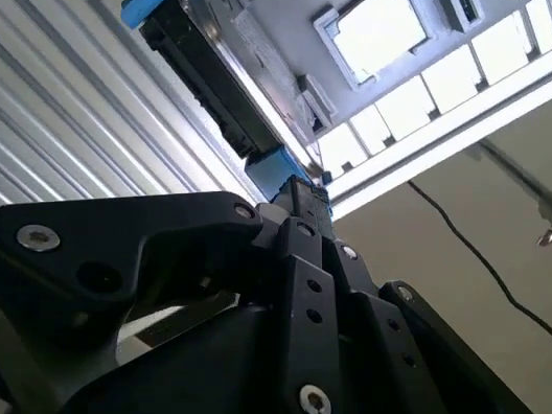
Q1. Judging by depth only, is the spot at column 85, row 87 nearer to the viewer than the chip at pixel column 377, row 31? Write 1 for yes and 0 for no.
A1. 0

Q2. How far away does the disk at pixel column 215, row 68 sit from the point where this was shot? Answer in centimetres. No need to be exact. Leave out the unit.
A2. 16

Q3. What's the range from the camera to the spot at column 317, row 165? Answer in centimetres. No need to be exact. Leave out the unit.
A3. 18

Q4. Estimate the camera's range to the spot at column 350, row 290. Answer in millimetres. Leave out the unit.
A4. 105

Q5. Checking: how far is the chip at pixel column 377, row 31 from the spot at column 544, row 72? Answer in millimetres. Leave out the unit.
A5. 134

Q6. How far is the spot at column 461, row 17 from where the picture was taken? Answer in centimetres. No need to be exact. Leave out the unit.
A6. 26

